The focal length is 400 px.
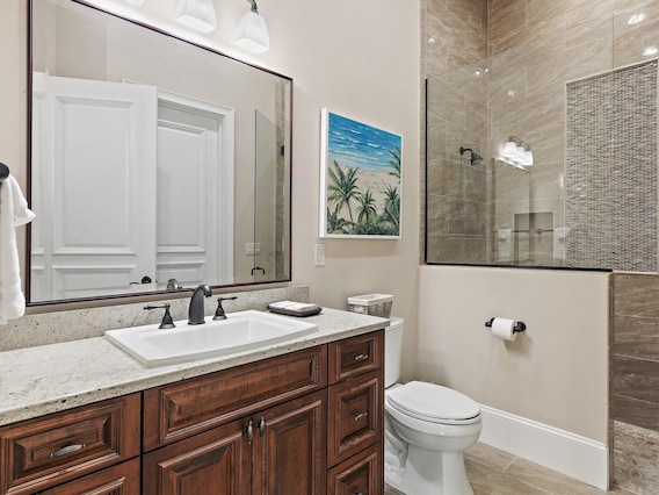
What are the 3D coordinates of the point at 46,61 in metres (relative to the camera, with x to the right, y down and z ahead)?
(-0.91, -0.60, 1.33)

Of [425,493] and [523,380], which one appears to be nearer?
[425,493]

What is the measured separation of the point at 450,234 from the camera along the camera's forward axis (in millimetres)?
2780

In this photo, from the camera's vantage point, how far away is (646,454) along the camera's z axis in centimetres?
226

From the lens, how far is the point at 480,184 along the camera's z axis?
2767 millimetres

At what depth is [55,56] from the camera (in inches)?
53.0

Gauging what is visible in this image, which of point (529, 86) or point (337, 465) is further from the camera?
point (529, 86)

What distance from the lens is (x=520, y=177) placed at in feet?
8.47

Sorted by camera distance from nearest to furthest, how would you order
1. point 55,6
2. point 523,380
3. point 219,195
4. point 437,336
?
point 55,6 < point 219,195 < point 523,380 < point 437,336

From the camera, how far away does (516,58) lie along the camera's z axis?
258 centimetres

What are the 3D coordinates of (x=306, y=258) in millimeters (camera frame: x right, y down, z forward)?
(-116, 57, 2093)

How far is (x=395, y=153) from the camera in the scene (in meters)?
2.56

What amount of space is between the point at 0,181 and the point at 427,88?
8.25ft

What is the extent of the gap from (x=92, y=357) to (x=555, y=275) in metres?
2.15

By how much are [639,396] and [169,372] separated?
286cm

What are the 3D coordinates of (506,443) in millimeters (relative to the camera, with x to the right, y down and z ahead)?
(1033, 1140, 2315)

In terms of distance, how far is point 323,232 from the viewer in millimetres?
2139

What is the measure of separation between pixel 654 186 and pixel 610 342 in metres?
1.06

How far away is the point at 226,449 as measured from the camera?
1.13 m

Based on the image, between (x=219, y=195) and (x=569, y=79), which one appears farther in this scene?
(x=569, y=79)

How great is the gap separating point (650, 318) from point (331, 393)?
2237mm

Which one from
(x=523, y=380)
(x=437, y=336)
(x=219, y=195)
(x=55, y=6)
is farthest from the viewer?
(x=437, y=336)

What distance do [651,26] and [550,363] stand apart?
86.5 inches
